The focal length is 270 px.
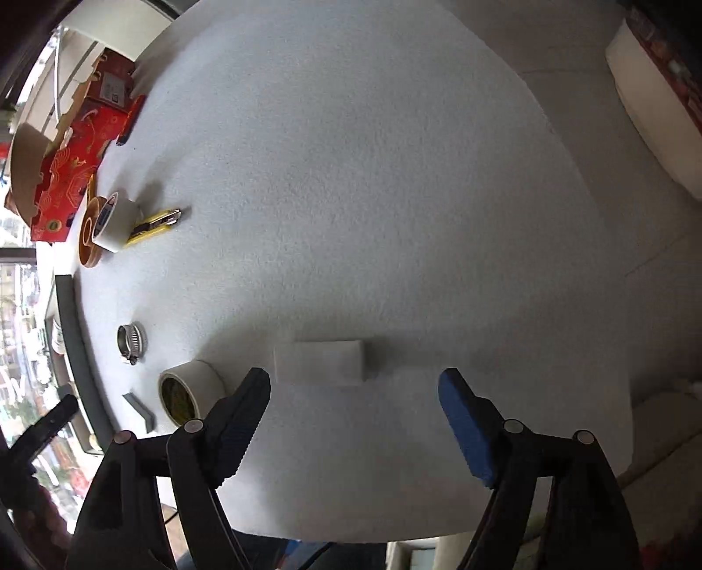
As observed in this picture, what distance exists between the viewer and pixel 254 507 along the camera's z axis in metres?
0.183

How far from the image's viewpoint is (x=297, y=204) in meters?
0.152

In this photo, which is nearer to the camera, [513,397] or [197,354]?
[513,397]

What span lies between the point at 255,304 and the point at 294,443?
9.8 cm

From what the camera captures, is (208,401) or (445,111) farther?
(208,401)

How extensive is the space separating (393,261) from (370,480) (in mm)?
144

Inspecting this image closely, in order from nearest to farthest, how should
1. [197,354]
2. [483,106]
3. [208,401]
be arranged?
[483,106] → [208,401] → [197,354]

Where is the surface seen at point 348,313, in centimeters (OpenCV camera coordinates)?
(-0.3, 0.8, 15.0)

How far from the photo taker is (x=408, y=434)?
14.6 centimetres

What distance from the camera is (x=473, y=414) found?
0.079 metres

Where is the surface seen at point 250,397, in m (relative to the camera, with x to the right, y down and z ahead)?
(-0.039, 0.037, 0.092)

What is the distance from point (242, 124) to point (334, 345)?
0.172 m

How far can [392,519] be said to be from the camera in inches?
6.03

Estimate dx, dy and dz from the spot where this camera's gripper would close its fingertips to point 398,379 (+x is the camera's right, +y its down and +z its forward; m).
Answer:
(0.024, 0.008, 0.016)

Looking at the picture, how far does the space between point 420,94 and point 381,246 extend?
10.4 cm

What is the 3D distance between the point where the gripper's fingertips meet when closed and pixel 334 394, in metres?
0.035

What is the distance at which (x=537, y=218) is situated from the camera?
0.121m

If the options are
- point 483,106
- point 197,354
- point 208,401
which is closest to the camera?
point 483,106

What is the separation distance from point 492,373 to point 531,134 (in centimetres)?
14.7

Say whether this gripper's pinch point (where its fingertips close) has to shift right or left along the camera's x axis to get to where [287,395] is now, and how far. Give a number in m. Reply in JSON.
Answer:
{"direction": "left", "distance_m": 0.044}

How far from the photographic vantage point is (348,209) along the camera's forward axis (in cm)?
14.6

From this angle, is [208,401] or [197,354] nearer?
[208,401]

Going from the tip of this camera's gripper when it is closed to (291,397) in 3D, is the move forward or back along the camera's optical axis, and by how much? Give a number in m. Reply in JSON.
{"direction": "forward", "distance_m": 0.033}

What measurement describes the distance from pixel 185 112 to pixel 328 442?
0.306 metres

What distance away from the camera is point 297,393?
0.161m

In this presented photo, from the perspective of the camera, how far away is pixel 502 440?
66mm

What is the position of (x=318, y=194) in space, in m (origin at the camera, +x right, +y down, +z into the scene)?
(-0.020, -0.061, 0.149)
